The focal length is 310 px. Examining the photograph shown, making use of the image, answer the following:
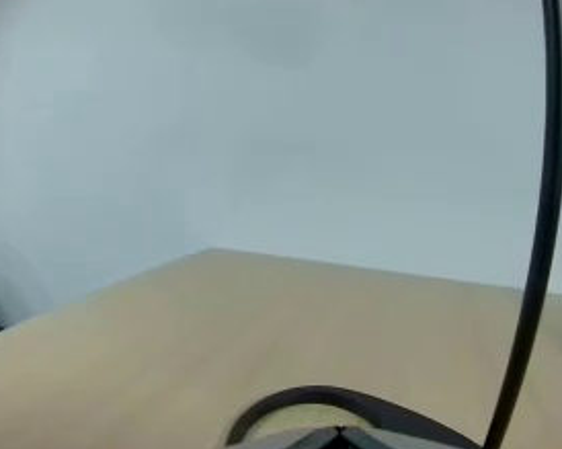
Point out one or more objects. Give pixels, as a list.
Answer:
- thin stem (554, 152)

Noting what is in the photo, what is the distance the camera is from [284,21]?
0.62 metres

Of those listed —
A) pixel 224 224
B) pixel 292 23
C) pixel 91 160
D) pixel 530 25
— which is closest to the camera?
pixel 530 25

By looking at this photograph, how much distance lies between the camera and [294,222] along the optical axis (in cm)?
66.9

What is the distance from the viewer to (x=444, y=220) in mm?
545

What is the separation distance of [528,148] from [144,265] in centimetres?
96.6

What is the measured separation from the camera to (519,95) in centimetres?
46.0

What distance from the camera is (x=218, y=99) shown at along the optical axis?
0.70 meters

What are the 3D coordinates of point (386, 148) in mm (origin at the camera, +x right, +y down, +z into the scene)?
(197, -151, 574)

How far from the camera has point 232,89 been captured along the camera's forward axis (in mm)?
683

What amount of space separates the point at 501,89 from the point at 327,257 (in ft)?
1.58

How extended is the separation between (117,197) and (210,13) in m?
0.53

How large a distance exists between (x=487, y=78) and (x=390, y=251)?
386mm

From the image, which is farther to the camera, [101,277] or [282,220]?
[101,277]

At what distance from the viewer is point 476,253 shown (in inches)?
20.63

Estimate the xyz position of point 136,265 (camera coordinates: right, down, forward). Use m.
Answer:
(-0.419, 0.107, 0.882)

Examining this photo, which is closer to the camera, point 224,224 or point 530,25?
point 530,25

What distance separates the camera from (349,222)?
621 mm
